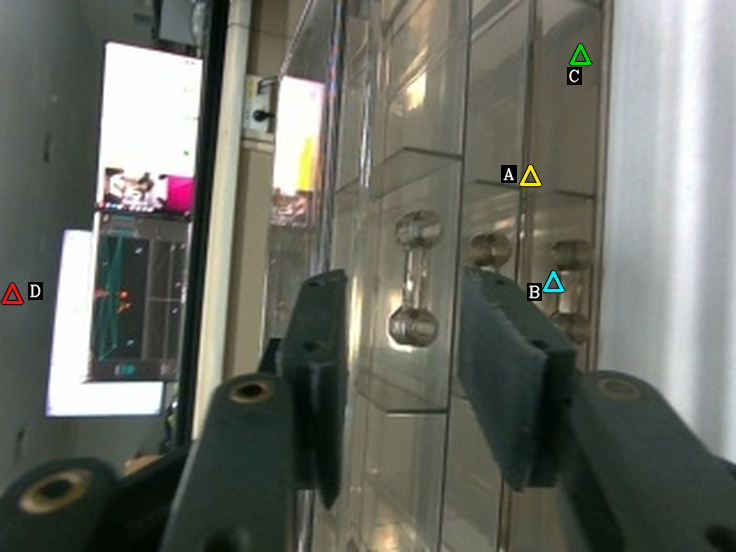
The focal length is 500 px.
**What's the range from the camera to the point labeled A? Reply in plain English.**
Estimated at 174 millimeters.

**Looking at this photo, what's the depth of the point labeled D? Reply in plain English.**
The depth is 3134 millimeters.

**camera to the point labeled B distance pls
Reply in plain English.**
Close to 174 millimeters.

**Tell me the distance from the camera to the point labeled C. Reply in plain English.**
182 millimeters or so.

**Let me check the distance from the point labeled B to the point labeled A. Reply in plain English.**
Roughly 38 millimeters in a straight line.

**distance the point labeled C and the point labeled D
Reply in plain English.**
Roughly 3775 millimeters in a straight line.

